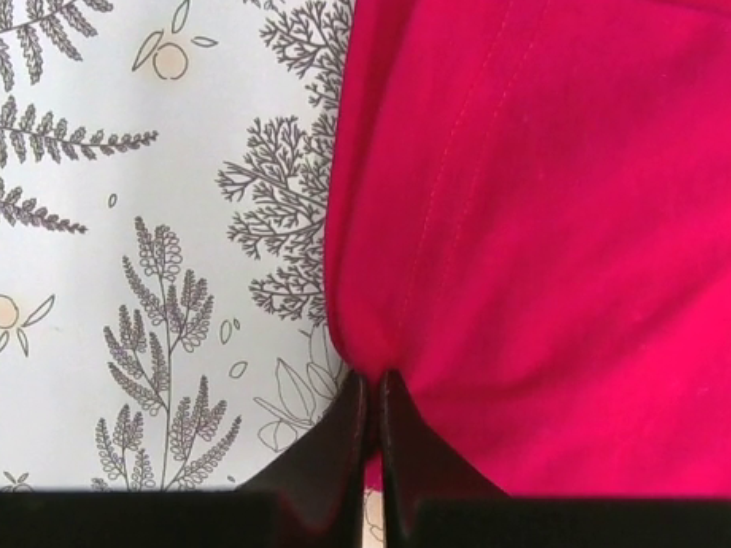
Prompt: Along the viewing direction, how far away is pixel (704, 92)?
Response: 127 millimetres

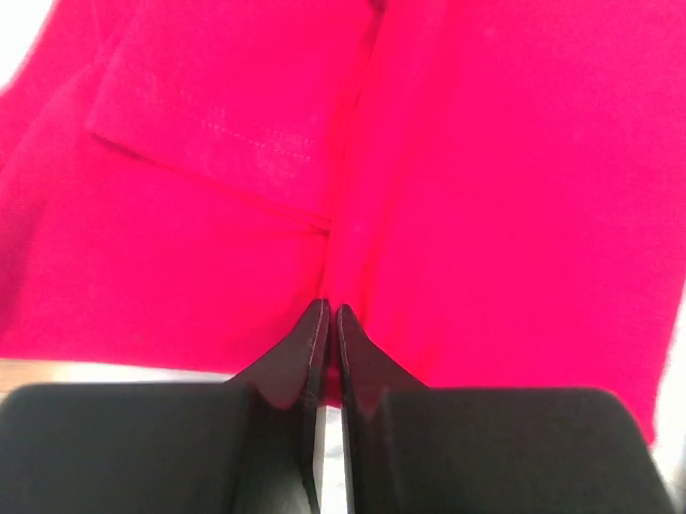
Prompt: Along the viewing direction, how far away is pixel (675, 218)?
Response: 183 millimetres

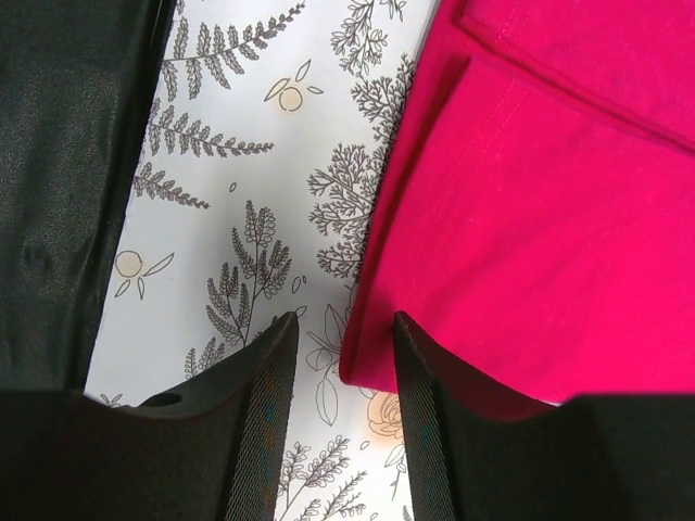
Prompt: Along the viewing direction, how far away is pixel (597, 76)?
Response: 156 millimetres

